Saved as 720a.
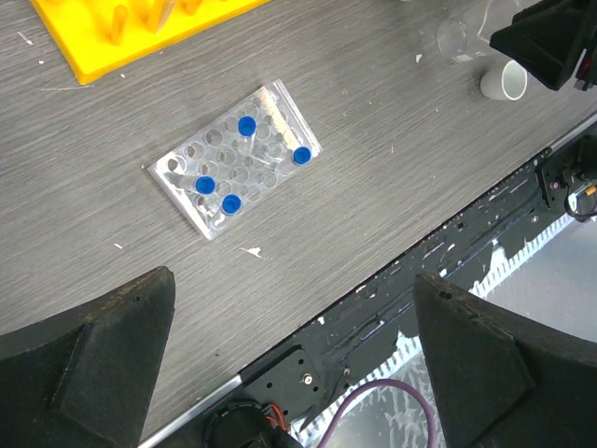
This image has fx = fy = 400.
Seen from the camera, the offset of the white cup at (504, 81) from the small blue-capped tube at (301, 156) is 23.4 cm to the right, 11.3 cm up and 15.2 cm forward.
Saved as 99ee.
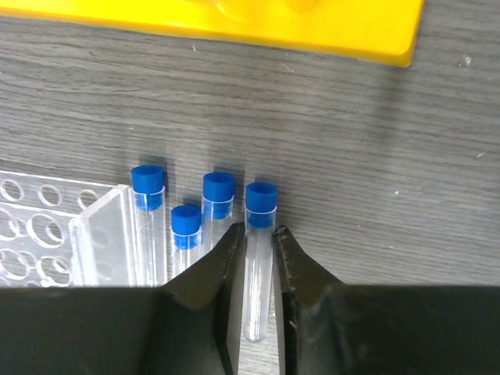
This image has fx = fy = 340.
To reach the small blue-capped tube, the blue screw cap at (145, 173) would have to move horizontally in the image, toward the right.
